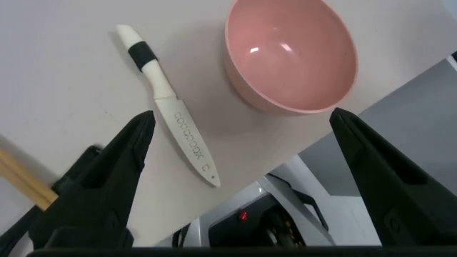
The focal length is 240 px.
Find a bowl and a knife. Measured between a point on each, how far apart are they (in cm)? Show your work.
Bowl: pixel (290, 53), depth ≈ 30.7 cm
Knife: pixel (171, 107), depth ≈ 26.5 cm
Gap across the image ≈ 16.3 cm
Depth gap = 30.7 - 26.5 = 4.2 cm
Distance = sqrt(gap across the image^2 + depth gap^2) = sqrt(16.3^2 + 4.2^2) = 16.8 cm
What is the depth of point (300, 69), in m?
0.303
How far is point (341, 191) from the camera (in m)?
0.961
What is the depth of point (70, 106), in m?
0.246
